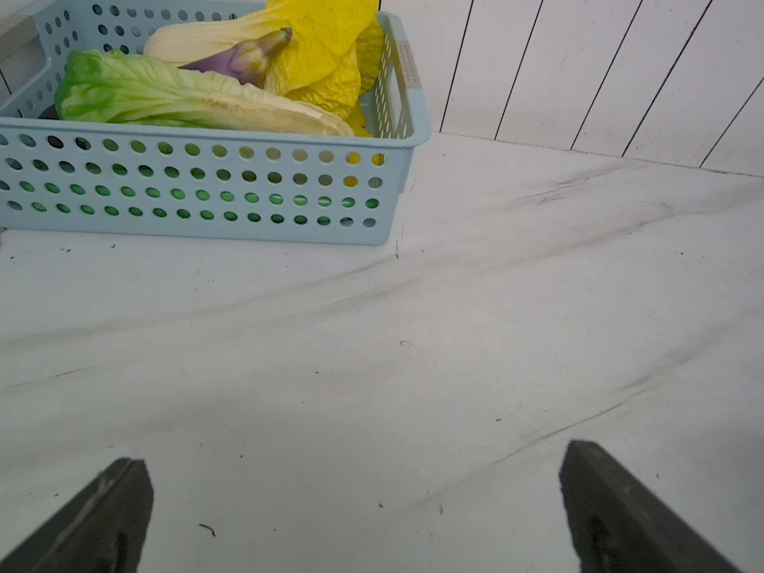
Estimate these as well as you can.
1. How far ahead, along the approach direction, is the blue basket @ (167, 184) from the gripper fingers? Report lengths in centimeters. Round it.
17 cm
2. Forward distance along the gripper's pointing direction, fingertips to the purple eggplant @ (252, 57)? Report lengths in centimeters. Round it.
26 cm
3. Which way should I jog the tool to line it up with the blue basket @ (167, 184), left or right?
left
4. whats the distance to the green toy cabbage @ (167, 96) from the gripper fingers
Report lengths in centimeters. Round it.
21 cm
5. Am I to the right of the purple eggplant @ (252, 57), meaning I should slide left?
yes
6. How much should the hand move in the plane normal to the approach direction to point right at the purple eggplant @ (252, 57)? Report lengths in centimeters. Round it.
left: 5 cm and up: 6 cm
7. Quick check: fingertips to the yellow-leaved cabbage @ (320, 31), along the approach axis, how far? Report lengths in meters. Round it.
0.30 m
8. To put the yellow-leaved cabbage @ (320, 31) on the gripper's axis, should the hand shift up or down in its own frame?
up
